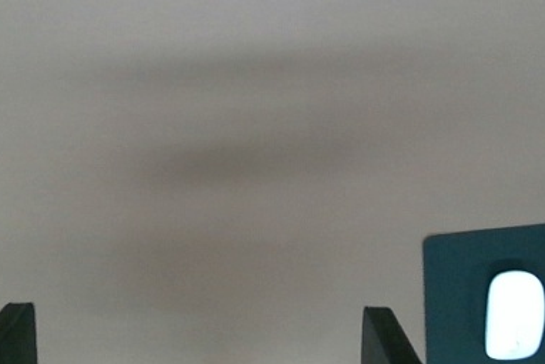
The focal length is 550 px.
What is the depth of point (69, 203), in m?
0.60
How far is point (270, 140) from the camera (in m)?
0.57
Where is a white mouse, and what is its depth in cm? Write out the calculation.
Location: (514, 317)
Edges: (487, 314), (544, 314)
Apparent size = 544 - 487 = 57 px
Real size ~ 6.0 cm
Distance = focal length * real size / apparent size = 550 * 6.0 / 57 = 57.9 cm
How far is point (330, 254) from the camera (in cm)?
60.5
